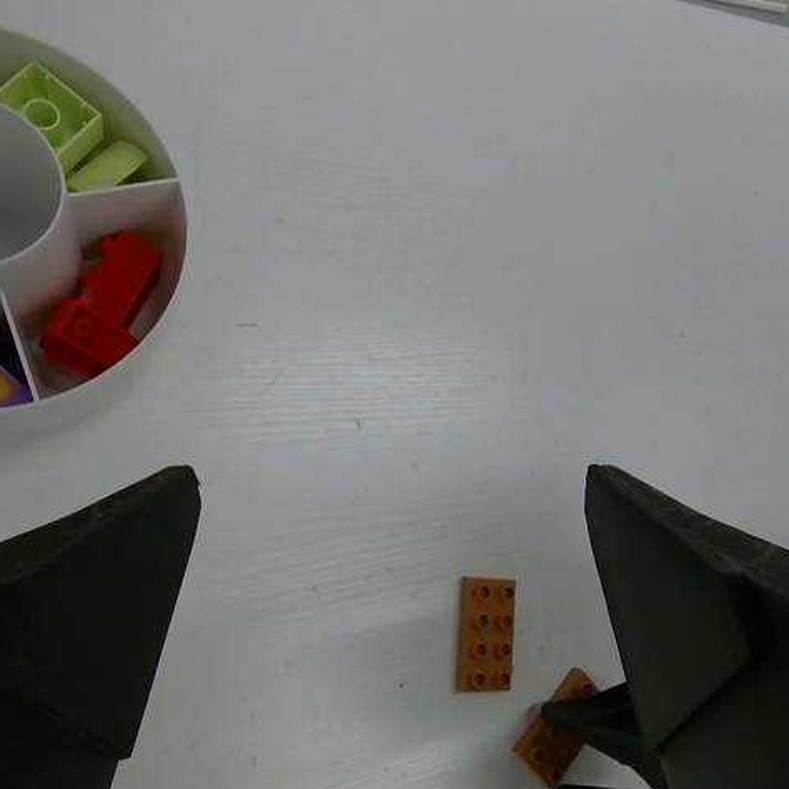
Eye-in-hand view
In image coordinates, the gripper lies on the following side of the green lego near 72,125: right.
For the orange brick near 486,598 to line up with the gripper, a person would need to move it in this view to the left.
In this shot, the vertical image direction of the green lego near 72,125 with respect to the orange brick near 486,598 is up.
